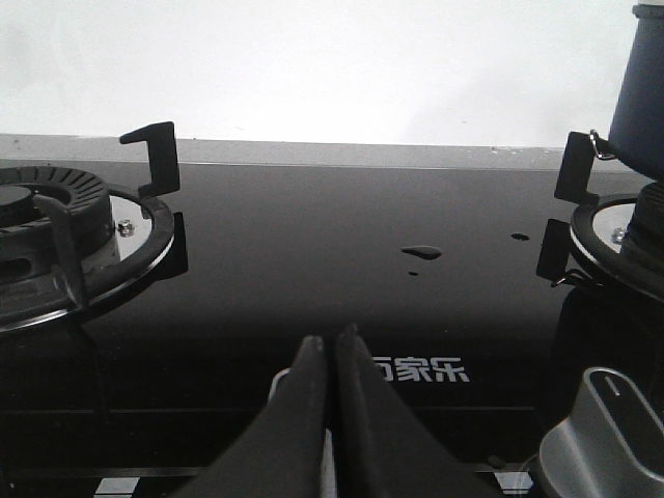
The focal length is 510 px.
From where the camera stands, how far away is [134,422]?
19.0 centimetres

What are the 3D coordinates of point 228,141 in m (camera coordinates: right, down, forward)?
(-0.110, -0.089, 0.538)

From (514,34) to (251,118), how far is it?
0.280 m

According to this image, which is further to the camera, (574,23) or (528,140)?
(528,140)

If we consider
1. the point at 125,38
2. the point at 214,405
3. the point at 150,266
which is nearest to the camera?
the point at 214,405

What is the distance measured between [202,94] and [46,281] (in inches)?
12.15

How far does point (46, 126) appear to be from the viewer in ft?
1.733

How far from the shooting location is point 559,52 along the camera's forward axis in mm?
526

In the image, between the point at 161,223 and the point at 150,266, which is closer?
the point at 150,266

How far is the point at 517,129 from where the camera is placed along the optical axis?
0.558 m

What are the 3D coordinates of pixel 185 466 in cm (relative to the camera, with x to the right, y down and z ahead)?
(-5.0, 8.1, 17.4)

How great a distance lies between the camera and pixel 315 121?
1.779 feet

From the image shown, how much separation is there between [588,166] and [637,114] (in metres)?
0.079

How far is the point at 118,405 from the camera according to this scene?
198 millimetres

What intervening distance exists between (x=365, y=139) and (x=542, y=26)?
20.7 centimetres

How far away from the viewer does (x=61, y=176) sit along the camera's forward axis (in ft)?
1.069

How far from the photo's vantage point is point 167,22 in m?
0.491

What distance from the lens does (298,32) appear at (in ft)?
1.651

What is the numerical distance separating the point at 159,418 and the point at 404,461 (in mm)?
157

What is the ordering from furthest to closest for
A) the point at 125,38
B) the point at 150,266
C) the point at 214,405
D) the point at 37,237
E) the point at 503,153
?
the point at 503,153 > the point at 125,38 > the point at 150,266 > the point at 37,237 > the point at 214,405

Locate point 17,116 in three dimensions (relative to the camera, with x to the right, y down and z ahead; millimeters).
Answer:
(-322, -111, 523)

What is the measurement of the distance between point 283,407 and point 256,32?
48.1 centimetres

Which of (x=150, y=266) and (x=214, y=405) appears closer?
(x=214, y=405)
